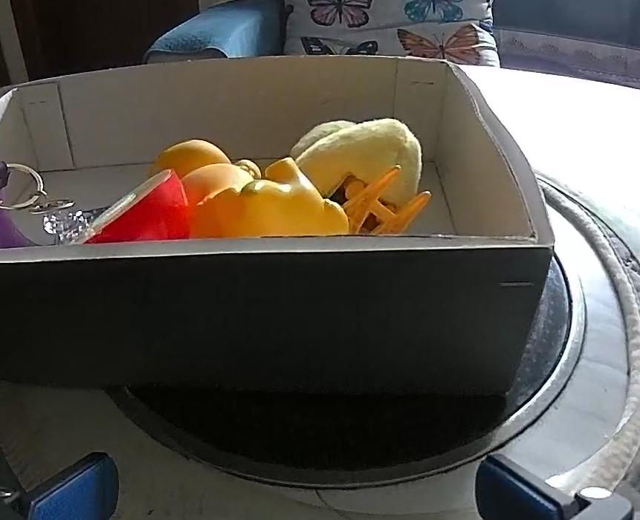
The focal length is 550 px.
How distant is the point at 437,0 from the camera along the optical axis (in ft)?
4.587

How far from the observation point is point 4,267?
156mm

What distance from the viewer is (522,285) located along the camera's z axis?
162 mm

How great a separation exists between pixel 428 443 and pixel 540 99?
371mm

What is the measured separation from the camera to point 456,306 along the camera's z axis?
167 millimetres

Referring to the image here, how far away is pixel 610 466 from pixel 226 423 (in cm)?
13.8

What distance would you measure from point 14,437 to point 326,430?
12.0cm

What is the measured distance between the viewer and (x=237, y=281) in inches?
6.32

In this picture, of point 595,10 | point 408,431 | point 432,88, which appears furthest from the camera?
point 595,10

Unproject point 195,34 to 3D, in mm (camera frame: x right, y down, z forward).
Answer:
(-282, -533, 1198)

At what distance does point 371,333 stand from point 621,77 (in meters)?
1.815

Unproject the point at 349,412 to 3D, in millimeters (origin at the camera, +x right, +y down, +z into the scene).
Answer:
(11, 54, 192)

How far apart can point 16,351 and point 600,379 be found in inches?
9.08

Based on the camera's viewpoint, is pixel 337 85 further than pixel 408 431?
Yes

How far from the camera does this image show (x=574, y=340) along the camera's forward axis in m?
0.217

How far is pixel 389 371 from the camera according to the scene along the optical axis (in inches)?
7.31

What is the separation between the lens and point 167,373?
0.190 m

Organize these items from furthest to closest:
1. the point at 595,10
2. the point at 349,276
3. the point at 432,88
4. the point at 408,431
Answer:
the point at 595,10 → the point at 432,88 → the point at 408,431 → the point at 349,276

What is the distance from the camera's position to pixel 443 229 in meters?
0.278

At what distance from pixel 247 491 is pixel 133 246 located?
0.280 ft

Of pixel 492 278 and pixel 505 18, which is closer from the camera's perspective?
pixel 492 278

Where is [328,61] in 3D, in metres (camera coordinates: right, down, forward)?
(0.005, -0.114, 0.302)

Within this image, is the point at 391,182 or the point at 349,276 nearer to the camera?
the point at 349,276
